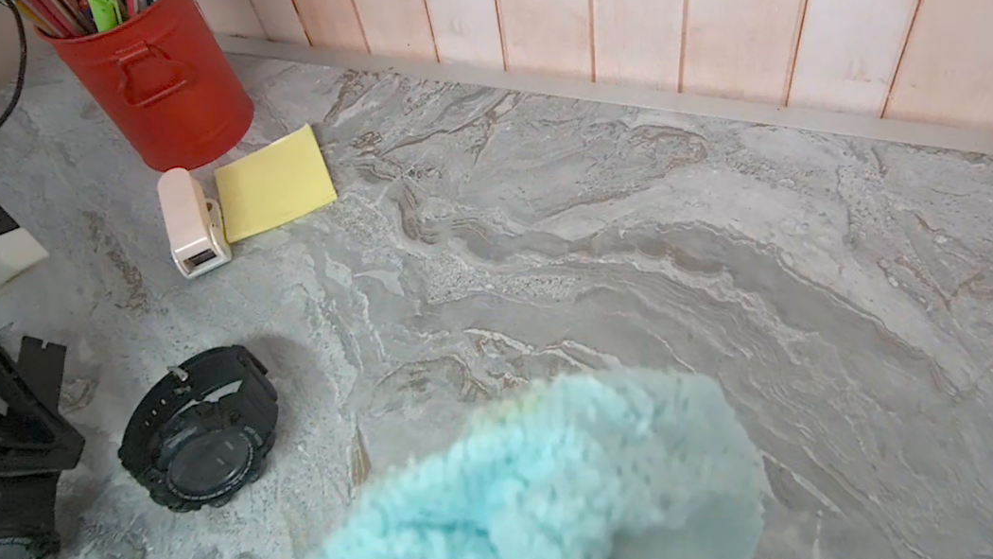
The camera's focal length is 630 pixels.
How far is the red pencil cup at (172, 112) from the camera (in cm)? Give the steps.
True span ~ 11.0 cm
Edges: (123, 25), (202, 165)
Span in pixels = sqrt((202 - 123)**2 + (165 - 25)**2) = 161 px
Depth = focal length * true span / span in pixels = 630 * 11.0 / 161 = 43.0 cm
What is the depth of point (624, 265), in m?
0.38
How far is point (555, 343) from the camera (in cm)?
35.4
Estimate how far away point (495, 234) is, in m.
0.41
